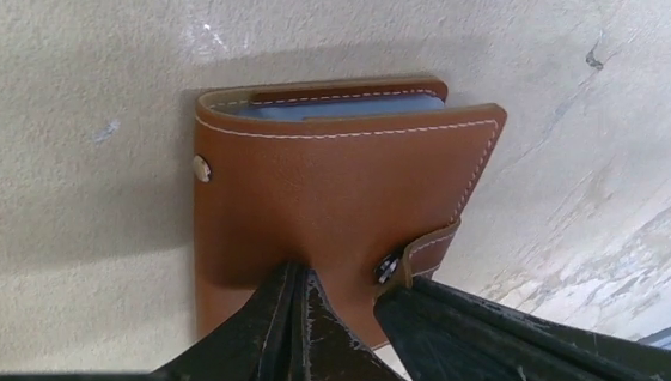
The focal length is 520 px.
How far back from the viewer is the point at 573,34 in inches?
6.42

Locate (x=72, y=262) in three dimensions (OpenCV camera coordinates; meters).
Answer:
(-0.069, 0.019, 0.132)

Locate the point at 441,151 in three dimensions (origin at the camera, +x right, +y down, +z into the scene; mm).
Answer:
(28, -10, 136)

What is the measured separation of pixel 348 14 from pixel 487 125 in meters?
0.05

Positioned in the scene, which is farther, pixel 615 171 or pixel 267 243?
pixel 615 171

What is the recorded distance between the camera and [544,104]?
180mm

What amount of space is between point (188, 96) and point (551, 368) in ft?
0.35

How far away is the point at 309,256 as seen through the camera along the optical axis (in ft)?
0.47

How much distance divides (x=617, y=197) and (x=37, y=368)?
252mm

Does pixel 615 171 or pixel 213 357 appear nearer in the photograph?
pixel 213 357

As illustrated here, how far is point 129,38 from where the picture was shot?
0.10 metres

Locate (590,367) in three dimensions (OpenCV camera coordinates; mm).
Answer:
(59, 41, 120)

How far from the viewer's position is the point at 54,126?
10.8 cm

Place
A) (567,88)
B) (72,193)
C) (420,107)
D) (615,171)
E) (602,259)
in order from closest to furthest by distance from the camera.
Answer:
(72,193), (420,107), (567,88), (615,171), (602,259)

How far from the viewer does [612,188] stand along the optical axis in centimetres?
24.3

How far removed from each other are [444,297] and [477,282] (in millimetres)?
106

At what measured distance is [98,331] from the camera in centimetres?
15.1

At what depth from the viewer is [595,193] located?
23.8 cm

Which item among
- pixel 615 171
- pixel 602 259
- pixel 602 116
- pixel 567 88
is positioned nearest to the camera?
pixel 567 88

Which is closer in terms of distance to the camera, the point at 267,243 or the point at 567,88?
the point at 267,243

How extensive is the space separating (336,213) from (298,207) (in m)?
0.01

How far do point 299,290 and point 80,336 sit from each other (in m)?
0.07

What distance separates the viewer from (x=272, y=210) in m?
0.13
